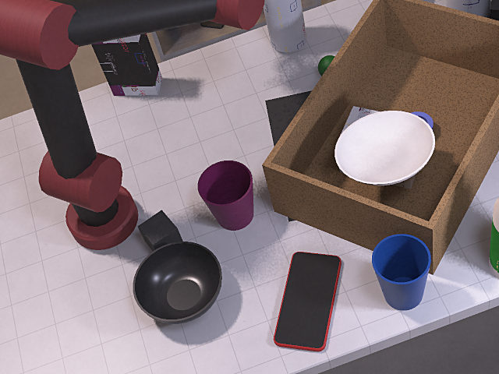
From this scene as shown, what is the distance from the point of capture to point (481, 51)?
1.44m

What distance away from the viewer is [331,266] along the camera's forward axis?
131.2 cm

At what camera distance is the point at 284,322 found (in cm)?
127.2

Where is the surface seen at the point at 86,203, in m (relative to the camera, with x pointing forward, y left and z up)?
(1.302, 0.232, -0.024)

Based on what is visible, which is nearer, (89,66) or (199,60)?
(199,60)

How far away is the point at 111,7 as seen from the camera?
1.16 metres

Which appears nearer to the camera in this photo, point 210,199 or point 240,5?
point 240,5

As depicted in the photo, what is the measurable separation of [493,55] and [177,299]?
2.030 feet

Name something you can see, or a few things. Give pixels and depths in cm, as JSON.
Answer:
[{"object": "block", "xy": [159, 231], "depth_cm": 135.4}, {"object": "bowl", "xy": [178, 282], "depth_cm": 134.5}]

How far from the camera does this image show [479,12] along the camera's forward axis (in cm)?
150.4

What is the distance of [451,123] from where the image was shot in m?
1.43

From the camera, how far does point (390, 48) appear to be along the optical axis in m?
1.54

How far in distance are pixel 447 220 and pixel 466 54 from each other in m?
0.34

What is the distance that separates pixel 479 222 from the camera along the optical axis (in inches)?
52.06

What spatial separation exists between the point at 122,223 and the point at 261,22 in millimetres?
1567

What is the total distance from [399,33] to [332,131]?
8.06 inches

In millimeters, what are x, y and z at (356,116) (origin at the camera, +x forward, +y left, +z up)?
(1379, -162, 106)

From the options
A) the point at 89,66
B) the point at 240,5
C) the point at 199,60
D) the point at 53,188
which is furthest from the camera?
the point at 89,66
